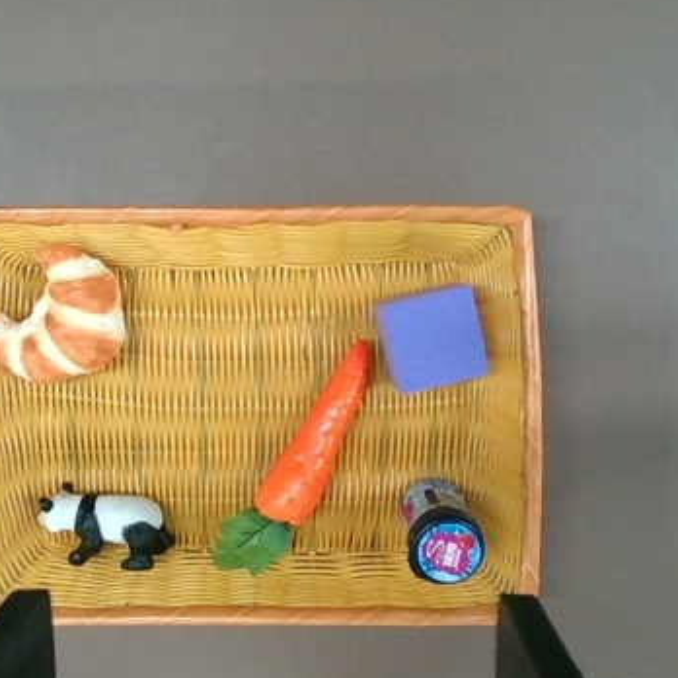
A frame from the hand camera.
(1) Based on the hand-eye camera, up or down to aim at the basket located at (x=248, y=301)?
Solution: up
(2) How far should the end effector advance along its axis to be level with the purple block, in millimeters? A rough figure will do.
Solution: around 332 millimetres
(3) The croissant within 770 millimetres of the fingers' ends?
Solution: yes
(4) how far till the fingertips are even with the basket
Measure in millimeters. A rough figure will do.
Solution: around 396 millimetres
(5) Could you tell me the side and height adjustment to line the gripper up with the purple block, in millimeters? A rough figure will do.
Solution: right: 80 millimetres / up: 48 millimetres
